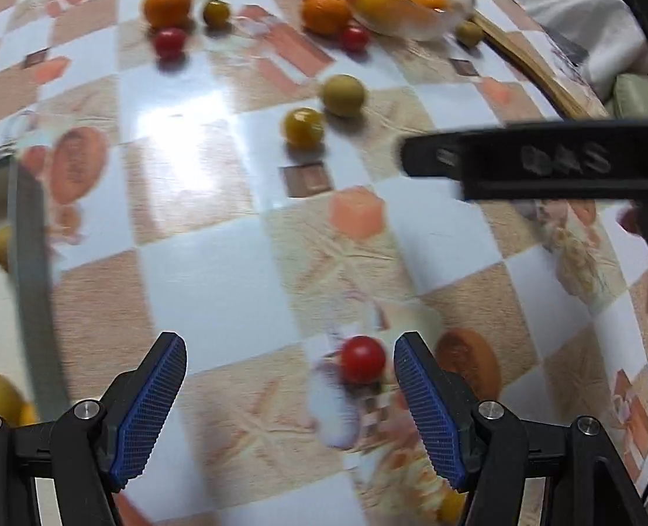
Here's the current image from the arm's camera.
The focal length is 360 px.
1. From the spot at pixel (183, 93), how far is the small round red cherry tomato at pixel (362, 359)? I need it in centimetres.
18.3
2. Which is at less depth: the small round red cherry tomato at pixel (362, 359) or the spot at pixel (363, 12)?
small round red cherry tomato at pixel (362, 359)
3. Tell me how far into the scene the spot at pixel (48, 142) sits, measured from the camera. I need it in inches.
6.6
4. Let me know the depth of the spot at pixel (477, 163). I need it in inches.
3.5
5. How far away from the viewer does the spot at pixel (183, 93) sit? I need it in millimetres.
192
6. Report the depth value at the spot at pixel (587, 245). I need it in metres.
0.216
